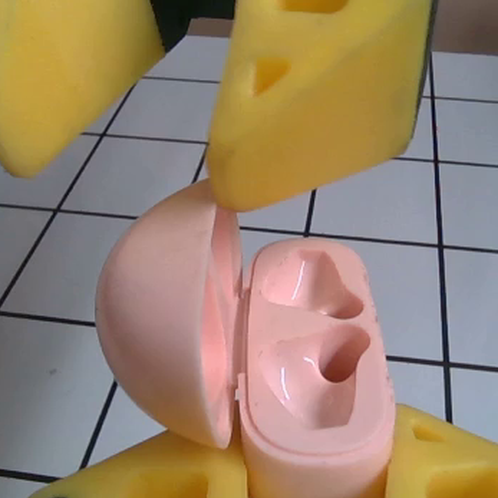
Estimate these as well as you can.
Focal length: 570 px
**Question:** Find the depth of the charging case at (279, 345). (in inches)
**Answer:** Measured from the camera, the charging case at (279, 345) is 3.1in away.

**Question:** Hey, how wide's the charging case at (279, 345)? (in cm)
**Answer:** To grasp the charging case at (279, 345), the gripper must open about 4.4cm.

